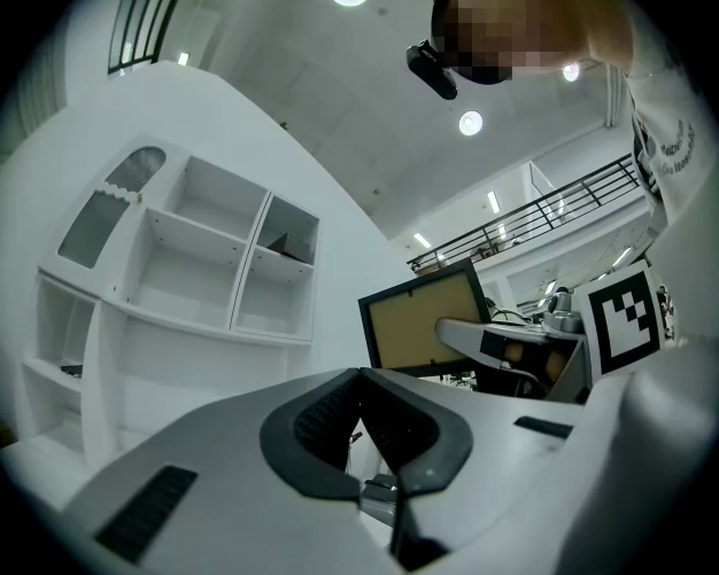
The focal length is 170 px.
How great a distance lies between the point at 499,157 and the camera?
2.374m

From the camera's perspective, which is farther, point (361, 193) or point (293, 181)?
point (361, 193)

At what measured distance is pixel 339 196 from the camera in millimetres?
1679

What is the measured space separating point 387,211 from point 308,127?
2.480 m

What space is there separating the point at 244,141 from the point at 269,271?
3.993 feet

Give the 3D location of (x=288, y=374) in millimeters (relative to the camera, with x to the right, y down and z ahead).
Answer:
(-356, 441, 788)

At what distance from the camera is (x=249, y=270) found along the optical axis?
756 mm

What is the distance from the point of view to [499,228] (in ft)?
11.046

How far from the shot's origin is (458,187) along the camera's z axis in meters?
3.241

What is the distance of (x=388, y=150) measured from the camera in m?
2.696

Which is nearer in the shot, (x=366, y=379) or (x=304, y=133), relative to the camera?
(x=366, y=379)

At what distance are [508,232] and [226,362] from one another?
511.1 centimetres

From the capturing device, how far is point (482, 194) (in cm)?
312.5

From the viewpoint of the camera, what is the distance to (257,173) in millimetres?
1020

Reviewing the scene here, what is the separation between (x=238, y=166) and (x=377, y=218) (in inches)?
142.81

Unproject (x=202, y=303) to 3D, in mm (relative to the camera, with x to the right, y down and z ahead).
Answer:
(-679, 71, 603)

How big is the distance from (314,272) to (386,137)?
3170 millimetres

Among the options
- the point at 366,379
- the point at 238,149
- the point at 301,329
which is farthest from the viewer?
the point at 238,149

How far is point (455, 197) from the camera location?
333.6cm

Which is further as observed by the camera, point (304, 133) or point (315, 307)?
point (304, 133)

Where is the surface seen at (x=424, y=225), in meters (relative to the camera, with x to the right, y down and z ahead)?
(1.632, -1.566, 4.072)

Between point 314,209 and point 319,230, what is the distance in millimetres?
584

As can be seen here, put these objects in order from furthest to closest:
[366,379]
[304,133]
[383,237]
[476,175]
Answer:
[476,175] → [304,133] → [383,237] → [366,379]
